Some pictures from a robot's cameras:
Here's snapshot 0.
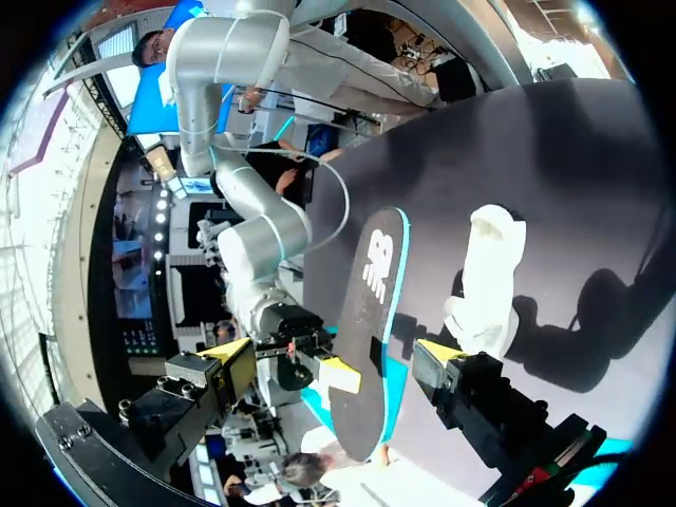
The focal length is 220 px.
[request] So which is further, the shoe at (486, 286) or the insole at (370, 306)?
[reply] The shoe
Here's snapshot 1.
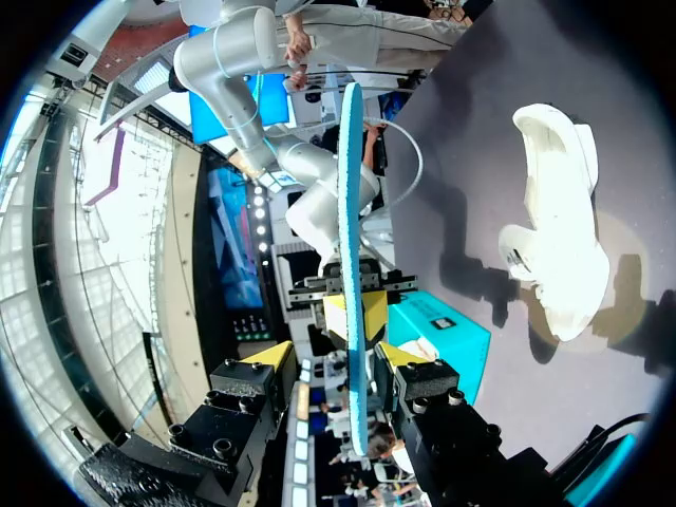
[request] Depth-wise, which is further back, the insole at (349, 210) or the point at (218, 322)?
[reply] The point at (218, 322)
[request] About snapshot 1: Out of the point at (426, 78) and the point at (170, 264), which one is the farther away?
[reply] The point at (170, 264)
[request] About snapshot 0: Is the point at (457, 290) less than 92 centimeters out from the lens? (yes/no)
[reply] Yes
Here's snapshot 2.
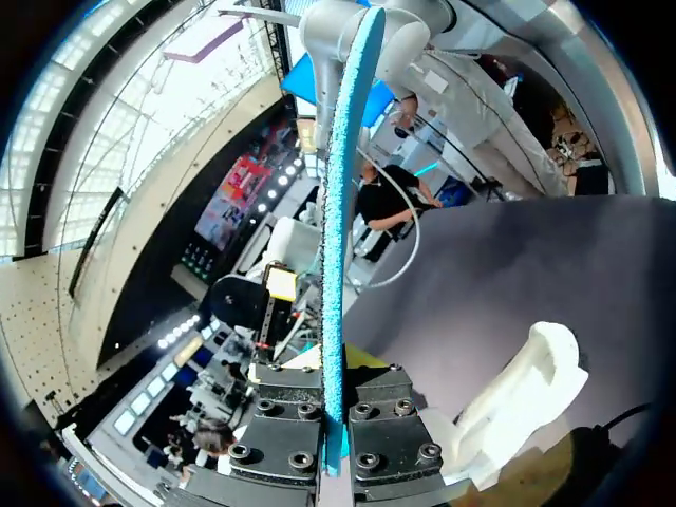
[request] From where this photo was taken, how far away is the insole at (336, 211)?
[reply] 6.6 centimeters
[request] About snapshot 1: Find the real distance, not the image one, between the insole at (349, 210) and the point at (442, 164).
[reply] 51.7 centimeters
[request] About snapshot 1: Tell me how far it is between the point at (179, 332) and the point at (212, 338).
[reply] 105.6 centimeters
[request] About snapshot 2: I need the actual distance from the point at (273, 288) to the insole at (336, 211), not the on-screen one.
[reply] 14.9 centimeters
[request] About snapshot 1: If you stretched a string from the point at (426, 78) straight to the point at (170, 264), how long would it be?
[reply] 598.8 centimeters
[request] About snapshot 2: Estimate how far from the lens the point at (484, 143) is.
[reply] 77.8 centimeters
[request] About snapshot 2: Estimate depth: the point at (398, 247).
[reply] 92.8 centimeters
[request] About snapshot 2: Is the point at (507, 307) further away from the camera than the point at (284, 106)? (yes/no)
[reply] No
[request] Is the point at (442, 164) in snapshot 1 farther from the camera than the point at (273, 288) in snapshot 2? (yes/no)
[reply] Yes
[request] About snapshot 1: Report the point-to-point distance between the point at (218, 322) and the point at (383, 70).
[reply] 654.7 centimeters
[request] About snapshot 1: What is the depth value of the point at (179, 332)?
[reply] 427.4 centimeters
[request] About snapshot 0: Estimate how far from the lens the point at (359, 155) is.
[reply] 68.3 centimeters
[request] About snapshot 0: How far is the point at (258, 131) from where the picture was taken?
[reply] 190.0 centimeters
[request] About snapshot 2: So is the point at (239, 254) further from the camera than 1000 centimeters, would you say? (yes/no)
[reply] No
